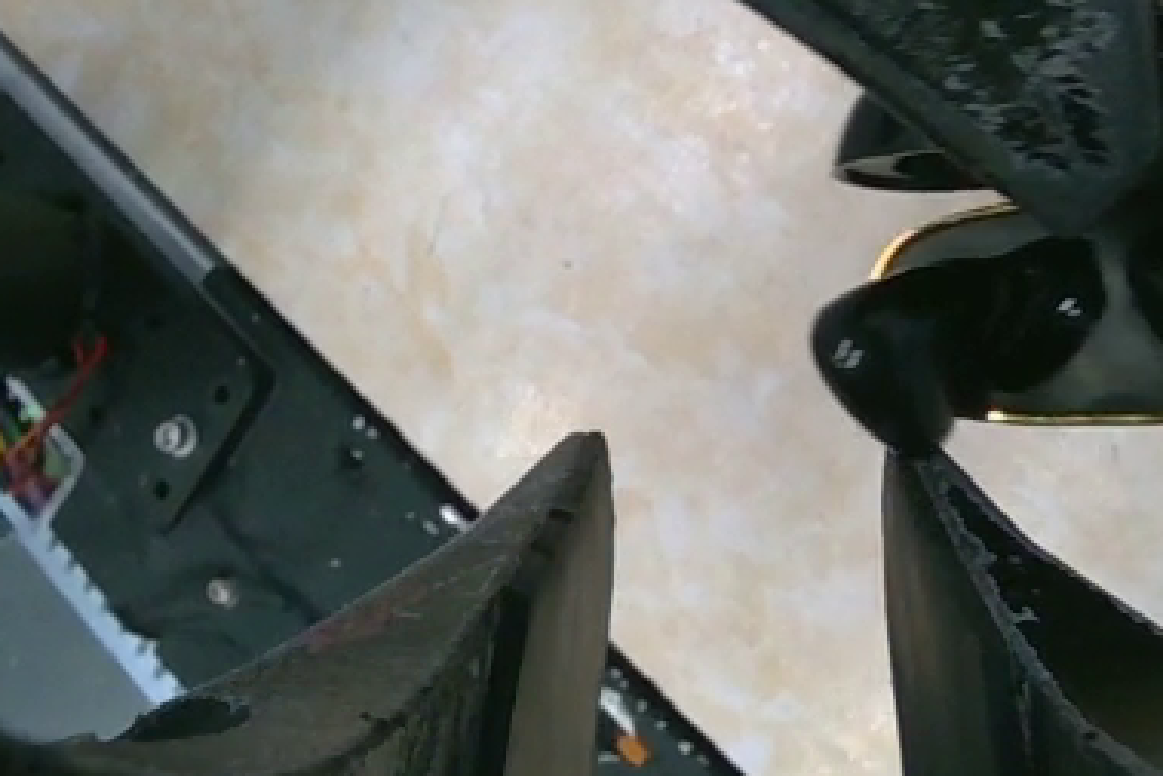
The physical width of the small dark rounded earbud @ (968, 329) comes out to 14mm.
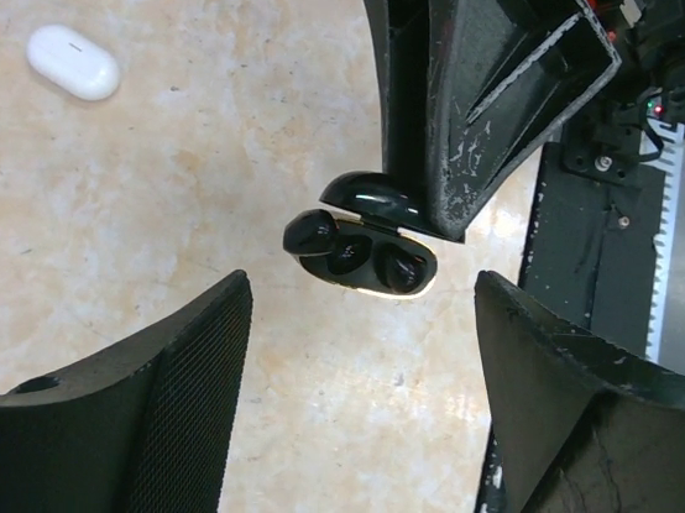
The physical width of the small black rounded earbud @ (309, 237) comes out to 17mm.
